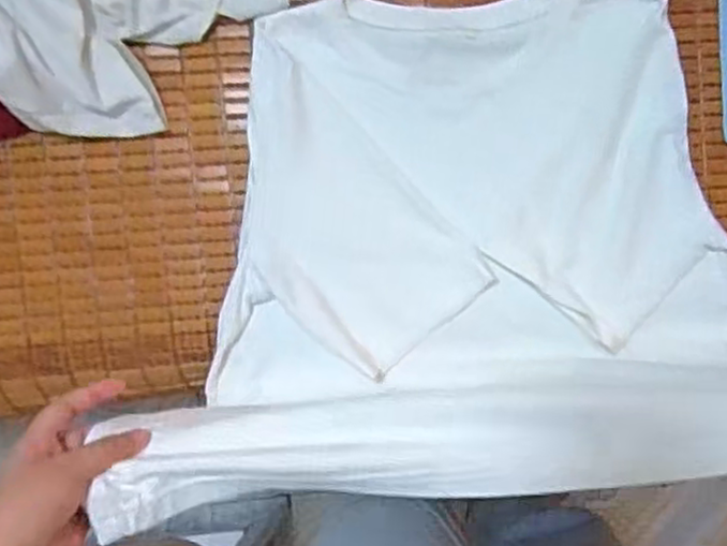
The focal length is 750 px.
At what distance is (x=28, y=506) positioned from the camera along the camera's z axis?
0.473 m

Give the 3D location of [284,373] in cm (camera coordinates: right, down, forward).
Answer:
(-7.2, 9.9, 75.3)

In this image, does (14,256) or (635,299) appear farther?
(14,256)

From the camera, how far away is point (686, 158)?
0.681 meters

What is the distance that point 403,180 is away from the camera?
0.706m

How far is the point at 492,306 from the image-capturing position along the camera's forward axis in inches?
27.57

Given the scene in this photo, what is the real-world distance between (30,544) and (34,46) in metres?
0.415

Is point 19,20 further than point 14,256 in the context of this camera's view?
No

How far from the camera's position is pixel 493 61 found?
2.267ft

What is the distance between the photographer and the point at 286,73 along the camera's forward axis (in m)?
0.711

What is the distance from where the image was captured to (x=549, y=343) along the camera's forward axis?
0.694m

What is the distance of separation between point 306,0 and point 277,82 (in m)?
0.082

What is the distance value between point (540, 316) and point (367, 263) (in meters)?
0.171

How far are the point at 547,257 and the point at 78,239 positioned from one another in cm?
43.2

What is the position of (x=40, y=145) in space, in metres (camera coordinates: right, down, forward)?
(-0.286, -0.114, 0.752)

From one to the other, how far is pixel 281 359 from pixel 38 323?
0.221 meters

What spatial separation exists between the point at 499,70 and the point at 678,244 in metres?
0.234

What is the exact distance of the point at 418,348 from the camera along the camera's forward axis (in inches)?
28.19

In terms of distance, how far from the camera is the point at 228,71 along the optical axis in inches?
28.92

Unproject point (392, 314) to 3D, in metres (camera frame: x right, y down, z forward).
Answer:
(0.031, 0.040, 0.717)
